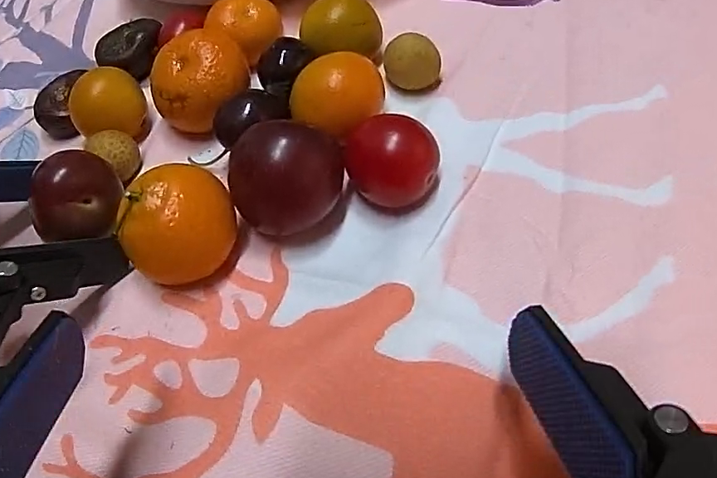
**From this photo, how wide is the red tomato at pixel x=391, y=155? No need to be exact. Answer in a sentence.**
The width across the red tomato at pixel x=391, y=155 works out to 31 mm.

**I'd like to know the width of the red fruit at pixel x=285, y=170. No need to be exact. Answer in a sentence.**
To fit around the red fruit at pixel x=285, y=170, the fingers should spread 37 mm.

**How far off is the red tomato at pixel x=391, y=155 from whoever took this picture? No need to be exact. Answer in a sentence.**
The depth of the red tomato at pixel x=391, y=155 is 159 mm.

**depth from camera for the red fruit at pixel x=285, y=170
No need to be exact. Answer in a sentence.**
From the lens, the red fruit at pixel x=285, y=170 is about 156 mm away.

